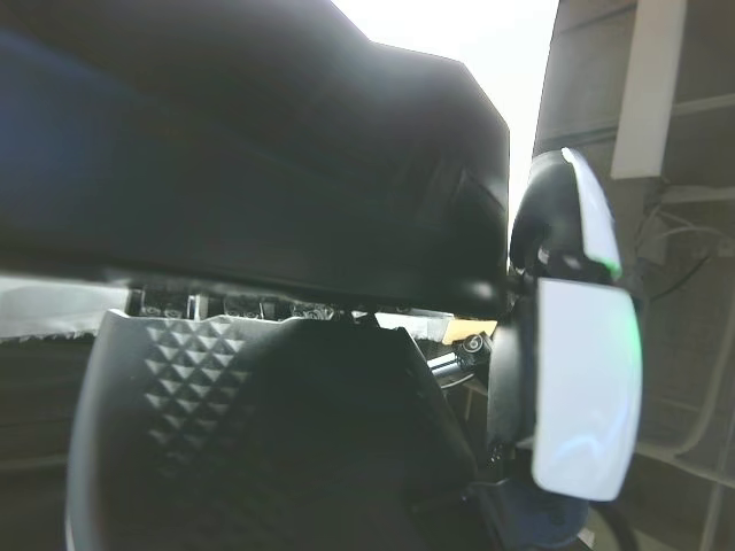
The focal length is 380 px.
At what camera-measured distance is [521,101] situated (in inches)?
28.19

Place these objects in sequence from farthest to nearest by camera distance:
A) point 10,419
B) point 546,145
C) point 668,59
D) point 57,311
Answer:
point 546,145 > point 668,59 > point 10,419 > point 57,311

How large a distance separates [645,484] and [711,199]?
5.281 feet

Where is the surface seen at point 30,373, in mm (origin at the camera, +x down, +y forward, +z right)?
(105, 547, -516)

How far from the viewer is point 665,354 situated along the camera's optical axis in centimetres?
207.7

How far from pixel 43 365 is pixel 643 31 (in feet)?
8.491

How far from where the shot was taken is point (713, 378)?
1.925m

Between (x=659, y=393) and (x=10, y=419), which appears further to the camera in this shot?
(x=659, y=393)

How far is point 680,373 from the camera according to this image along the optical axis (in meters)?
2.030

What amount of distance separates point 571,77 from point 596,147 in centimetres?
50.1

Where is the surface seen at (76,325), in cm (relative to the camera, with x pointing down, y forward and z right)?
(2.3, 37.4, -30.3)

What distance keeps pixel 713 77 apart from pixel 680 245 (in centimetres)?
80.1

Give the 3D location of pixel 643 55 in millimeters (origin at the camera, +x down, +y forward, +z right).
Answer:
(-1189, 1780, 1270)

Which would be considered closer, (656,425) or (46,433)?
(46,433)

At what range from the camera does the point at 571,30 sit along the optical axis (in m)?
2.281

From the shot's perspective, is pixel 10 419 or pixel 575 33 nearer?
pixel 10 419

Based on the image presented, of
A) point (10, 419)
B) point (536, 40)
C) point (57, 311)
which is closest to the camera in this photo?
point (57, 311)

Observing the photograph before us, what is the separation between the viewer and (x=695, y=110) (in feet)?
5.856

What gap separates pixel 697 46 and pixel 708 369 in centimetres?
160.2

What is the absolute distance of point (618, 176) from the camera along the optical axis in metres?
1.833

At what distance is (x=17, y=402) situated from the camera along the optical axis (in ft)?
1.682

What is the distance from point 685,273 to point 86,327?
252.5 centimetres

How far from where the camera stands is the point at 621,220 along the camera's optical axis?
2.085 metres
